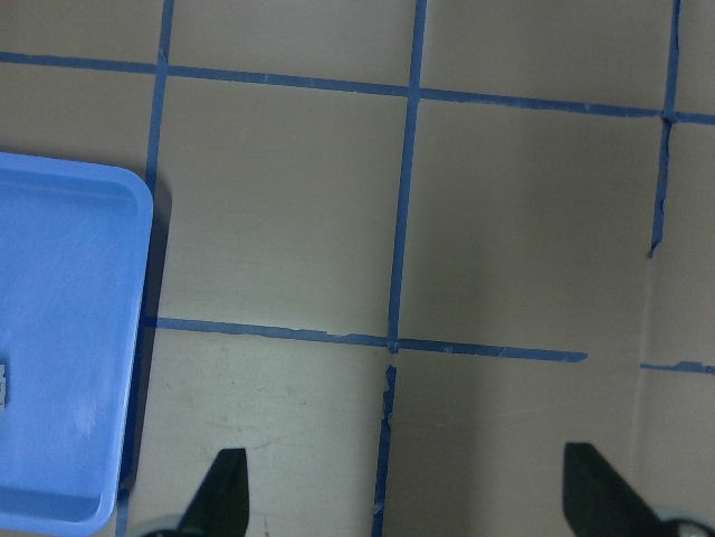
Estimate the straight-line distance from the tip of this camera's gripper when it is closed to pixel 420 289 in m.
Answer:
0.336

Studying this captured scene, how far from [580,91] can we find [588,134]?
1.66 inches

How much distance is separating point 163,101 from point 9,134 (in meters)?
0.149

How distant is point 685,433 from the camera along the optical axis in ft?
1.616

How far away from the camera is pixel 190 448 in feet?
1.601

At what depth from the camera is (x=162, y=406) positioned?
0.488 metres

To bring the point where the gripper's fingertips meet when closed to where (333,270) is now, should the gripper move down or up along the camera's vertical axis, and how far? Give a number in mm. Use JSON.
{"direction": "up", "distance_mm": 58}

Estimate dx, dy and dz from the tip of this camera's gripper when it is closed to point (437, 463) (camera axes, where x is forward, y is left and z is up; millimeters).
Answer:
(330, -60, -125)

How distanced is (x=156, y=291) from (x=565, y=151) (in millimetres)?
409

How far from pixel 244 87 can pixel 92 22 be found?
0.515 feet

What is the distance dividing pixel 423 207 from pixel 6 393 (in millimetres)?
430

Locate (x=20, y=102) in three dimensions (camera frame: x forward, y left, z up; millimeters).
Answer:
(488, 322, 159)

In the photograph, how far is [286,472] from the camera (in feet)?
1.604

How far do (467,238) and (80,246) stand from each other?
14.36 inches

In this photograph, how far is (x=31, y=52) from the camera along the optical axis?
1.602 feet

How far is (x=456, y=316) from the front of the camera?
1.610 feet

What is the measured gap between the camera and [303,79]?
1.610ft

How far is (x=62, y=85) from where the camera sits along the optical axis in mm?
488

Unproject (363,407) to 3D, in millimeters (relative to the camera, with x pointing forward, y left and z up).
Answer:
(490, -3, -130)

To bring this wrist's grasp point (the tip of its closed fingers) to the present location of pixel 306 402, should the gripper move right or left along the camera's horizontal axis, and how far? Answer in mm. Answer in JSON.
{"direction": "left", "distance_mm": 63}

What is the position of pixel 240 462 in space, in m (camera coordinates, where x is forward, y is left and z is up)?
(0.139, 0.032, -0.052)

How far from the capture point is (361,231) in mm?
491
